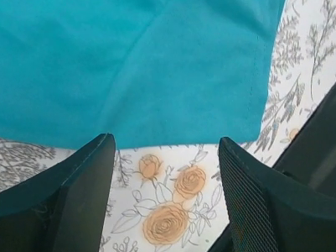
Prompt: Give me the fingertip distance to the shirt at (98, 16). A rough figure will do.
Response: Approximately 10 centimetres

